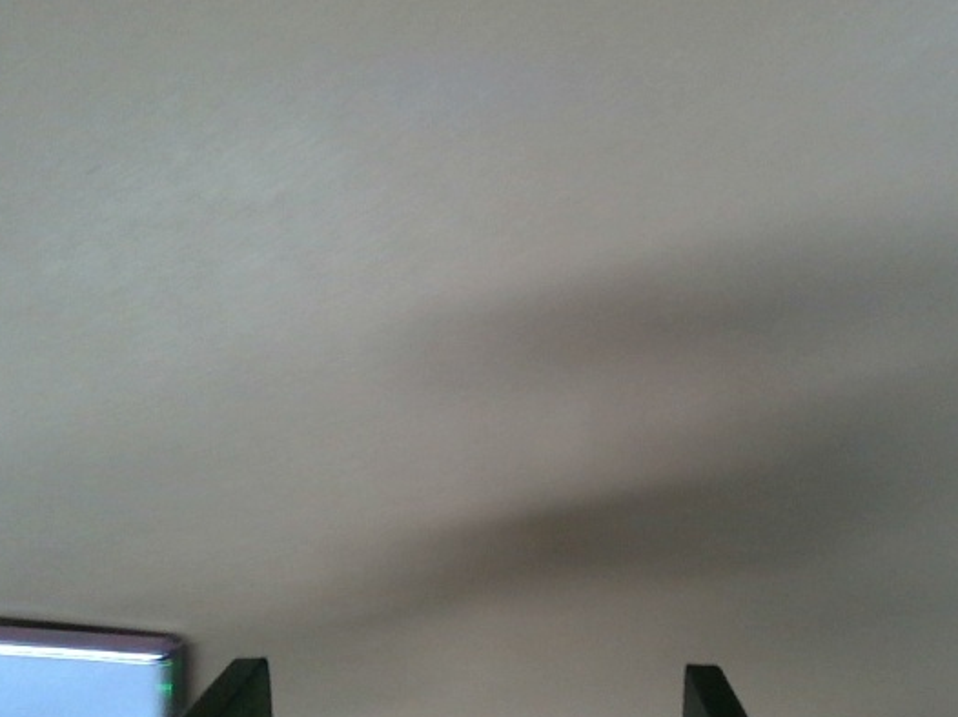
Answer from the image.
For a straight-on approach to the phone at column 53, row 716, shift the end effector 160 mm left and 55 mm down.
